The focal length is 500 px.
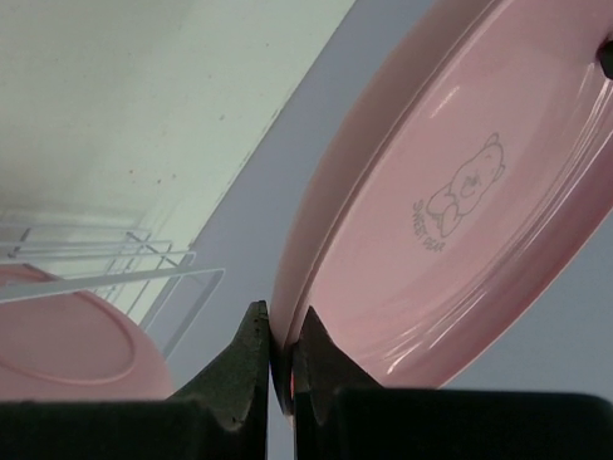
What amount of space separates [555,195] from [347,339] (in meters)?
0.120

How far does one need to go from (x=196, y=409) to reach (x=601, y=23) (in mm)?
189

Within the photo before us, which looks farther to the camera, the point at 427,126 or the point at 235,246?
the point at 235,246

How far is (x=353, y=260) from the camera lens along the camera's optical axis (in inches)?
6.17

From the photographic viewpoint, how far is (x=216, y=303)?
745mm

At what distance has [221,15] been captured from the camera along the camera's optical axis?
1.475 feet

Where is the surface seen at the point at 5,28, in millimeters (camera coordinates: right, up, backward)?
(-172, 115, -273)

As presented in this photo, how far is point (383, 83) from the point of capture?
0.105m

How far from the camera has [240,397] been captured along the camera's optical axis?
0.247 feet

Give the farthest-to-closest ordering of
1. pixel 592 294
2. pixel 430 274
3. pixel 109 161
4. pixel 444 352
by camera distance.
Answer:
1. pixel 592 294
2. pixel 109 161
3. pixel 444 352
4. pixel 430 274

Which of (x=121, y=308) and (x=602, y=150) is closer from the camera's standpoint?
(x=602, y=150)

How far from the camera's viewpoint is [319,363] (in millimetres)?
92

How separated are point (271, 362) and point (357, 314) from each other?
3.54 inches

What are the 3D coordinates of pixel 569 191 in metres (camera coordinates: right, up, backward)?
(0.119, 0.017, -0.227)

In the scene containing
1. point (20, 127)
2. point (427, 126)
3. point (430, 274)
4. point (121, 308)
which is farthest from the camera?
point (121, 308)

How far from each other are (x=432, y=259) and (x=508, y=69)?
0.252 feet

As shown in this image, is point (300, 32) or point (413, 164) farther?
point (300, 32)

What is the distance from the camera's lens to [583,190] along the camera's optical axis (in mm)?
228

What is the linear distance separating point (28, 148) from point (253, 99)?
12.91 inches

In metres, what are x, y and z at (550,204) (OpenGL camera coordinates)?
(0.110, 0.012, -0.227)

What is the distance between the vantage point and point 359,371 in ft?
0.294

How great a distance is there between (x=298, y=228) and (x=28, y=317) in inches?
9.70

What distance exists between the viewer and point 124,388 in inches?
11.14
